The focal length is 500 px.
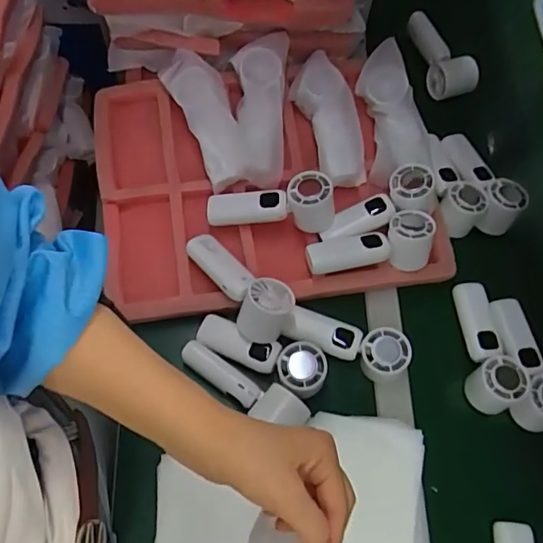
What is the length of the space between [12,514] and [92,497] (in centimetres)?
11.8

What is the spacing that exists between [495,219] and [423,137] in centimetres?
14.4

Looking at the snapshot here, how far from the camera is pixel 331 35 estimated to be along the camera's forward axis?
2.245 feet

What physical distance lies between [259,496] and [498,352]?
39.1cm

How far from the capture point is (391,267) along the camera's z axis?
617mm

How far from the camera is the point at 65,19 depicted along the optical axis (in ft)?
2.886

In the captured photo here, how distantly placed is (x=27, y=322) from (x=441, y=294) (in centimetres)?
51.0

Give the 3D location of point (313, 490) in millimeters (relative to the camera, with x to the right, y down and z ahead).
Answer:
(28, 143, 326)

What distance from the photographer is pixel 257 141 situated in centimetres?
62.8

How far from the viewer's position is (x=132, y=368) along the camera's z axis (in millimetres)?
331

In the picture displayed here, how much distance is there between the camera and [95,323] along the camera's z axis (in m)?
0.335

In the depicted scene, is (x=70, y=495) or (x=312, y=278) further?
(x=312, y=278)

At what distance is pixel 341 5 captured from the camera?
0.616 metres

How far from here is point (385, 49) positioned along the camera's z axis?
0.684 metres

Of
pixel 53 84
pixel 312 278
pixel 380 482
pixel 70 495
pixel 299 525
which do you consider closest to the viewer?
pixel 299 525

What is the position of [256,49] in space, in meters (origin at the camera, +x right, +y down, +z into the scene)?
(-0.019, -0.290, 0.654)

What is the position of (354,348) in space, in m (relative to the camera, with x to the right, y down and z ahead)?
(0.097, 0.090, 0.585)

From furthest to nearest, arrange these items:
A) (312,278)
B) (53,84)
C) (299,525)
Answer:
(53,84) > (312,278) > (299,525)

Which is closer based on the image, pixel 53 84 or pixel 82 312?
pixel 82 312

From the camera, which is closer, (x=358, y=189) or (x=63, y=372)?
(x=63, y=372)

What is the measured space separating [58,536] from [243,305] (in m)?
0.308

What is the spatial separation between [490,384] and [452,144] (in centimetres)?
35.4

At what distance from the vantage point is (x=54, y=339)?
31.2cm
